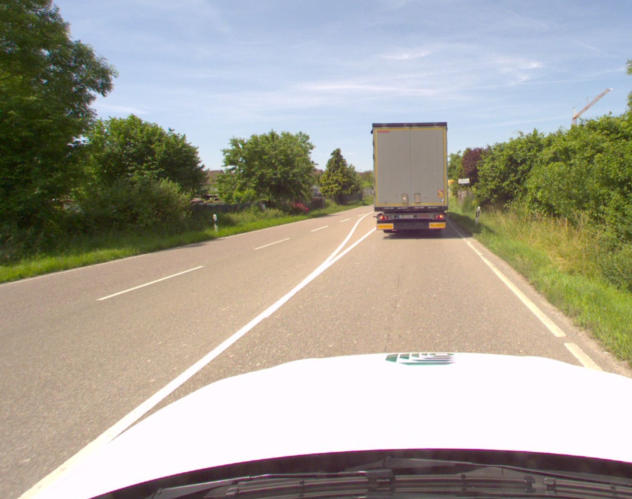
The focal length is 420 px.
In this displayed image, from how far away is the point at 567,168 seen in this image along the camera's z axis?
12.1m

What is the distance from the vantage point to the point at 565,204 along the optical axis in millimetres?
10274

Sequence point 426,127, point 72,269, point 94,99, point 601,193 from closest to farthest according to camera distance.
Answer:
point 601,193, point 72,269, point 426,127, point 94,99

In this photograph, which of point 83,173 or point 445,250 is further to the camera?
point 83,173

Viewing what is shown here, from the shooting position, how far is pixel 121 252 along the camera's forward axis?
14.3 metres

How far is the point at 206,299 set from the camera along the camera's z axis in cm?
704

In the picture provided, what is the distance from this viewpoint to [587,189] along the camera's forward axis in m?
10.2

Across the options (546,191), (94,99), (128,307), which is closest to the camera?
(128,307)

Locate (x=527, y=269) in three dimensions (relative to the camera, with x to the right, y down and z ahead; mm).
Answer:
(3831, 403, 7056)

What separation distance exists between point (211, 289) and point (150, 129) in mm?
15541

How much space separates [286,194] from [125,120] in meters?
13.5

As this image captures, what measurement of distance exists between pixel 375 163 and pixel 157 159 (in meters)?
10.4

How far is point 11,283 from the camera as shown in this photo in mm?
10591

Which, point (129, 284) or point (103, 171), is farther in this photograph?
point (103, 171)

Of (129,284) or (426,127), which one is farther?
(426,127)

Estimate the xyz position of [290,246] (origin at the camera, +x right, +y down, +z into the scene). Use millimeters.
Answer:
(-610, -113, 13447)

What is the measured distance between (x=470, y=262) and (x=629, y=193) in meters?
4.22

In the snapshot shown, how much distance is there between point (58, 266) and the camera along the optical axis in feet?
40.0

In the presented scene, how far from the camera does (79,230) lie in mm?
17152

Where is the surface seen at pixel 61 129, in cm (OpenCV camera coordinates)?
(-750, -376, 1468)

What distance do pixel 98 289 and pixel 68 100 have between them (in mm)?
11865

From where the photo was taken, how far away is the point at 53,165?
1493 cm

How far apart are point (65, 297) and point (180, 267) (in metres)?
2.69
